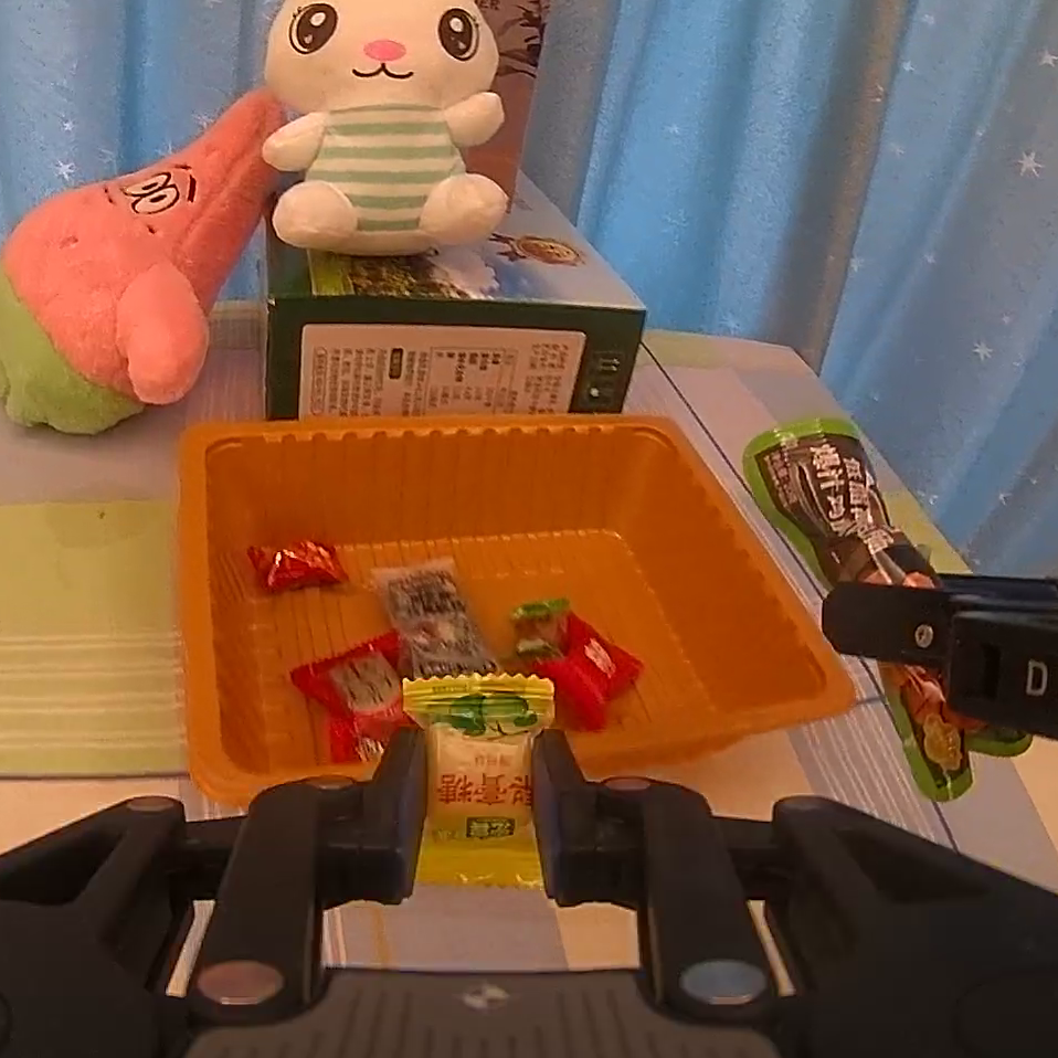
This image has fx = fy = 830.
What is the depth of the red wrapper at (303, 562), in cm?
43.0
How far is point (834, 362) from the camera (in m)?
0.829
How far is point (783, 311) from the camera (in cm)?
74.0
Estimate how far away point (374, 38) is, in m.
0.351
